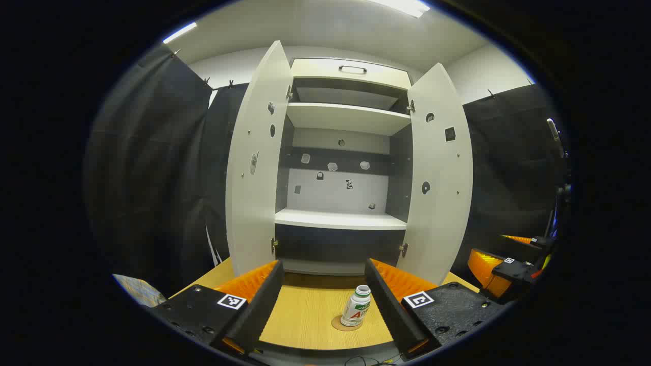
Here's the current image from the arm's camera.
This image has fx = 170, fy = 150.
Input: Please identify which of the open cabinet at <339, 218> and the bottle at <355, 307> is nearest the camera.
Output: The bottle.
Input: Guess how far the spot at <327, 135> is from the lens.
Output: 79.3 cm.
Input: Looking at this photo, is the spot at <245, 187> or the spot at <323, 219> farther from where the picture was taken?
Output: The spot at <323, 219>.
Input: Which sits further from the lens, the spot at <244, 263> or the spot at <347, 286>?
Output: The spot at <347, 286>.
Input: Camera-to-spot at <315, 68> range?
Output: 51.8 cm.
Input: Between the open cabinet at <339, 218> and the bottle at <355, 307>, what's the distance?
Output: 37.4 cm.
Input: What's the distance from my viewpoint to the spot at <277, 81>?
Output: 37.1 cm.
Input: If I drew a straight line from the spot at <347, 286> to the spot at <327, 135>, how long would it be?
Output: 80.8 cm.
